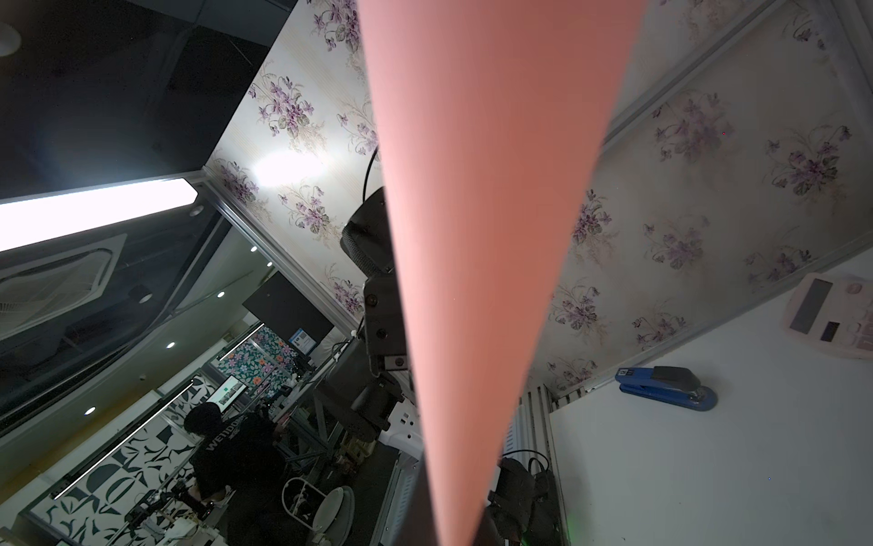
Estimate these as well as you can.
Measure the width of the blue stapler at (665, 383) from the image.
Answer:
6.4 centimetres.
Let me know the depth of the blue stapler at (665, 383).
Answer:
51.7 centimetres.
